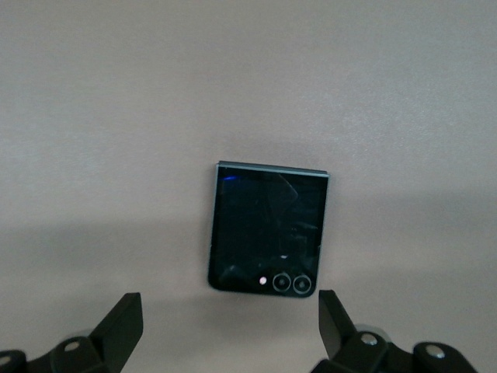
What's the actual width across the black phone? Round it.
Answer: Close to 7 cm.
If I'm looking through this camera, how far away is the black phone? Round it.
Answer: The depth is 19 cm.
